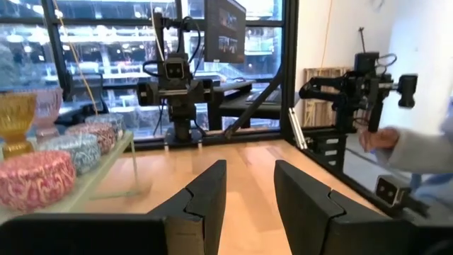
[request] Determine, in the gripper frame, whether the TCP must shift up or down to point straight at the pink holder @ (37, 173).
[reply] down
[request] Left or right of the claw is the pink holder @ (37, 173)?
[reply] left
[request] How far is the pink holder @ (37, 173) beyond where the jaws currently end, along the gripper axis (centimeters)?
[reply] 7.9
